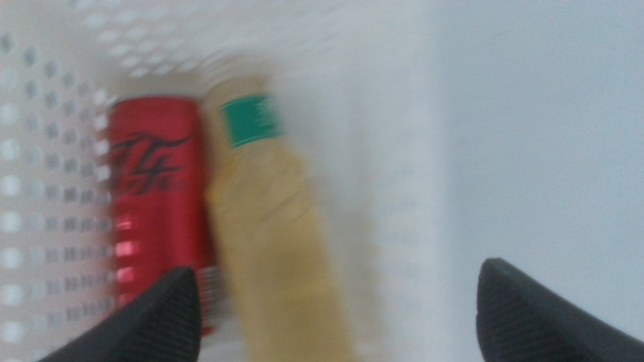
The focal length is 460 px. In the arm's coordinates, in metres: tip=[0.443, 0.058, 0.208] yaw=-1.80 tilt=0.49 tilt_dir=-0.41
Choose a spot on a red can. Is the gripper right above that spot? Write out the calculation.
Red can: pixel (157, 152)
Spot straight below the gripper: (310, 267)
Offset right in the image ~ -0.083 m
Offset up in the image ~ 0.066 m
Image right, in the arm's axes = (cos(yaw), sin(yaw)) = (cos(-1.80), sin(-1.80)) = (-0.227, -0.974)
Image up, in the arm's axes = (-sin(yaw), cos(yaw)) = (0.974, -0.227)
Move = offset right * image right + offset up * image up = -0.083 * (-0.227, -0.974) + 0.066 * (0.974, -0.227) = (0.083, 0.066) m
Target = tip + move = (0.443, 0.058) + (0.083, 0.066) = (0.526, 0.124) m
Length of the move = sqrt(0.083**2 + 0.066**2) = 0.106 m
Lined up (within 0.02 m)? 0.106 >= 0.02, so no
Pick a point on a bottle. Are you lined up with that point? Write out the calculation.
Bottle: pixel (285, 296)
Spot straight below the gripper: (310, 267)
Offset right in the image ~ -0.013 m
Offset up in the image ~ -0.014 m
Image right, in the arm's axes = (cos(yaw), sin(yaw)) = (cos(-1.80), sin(-1.80)) = (-0.227, -0.974)
Image up, in the arm's axes = (-sin(yaw), cos(yaw)) = (0.974, -0.227)
Move = offset right * image right + offset up * image up = -0.013 * (-0.227, -0.974) + (-0.014) * (0.974, -0.227) = (-0.011, 0.016) m
Target = tip + move = (0.443, 0.058) + (-0.011, 0.016) = (0.432, 0.074) m
Length of the move = sqrt((-0.011)**2 + 0.016**2) = 0.019 m
Lined up (within 0.02 m)? 0.019 < 0.02, so yes
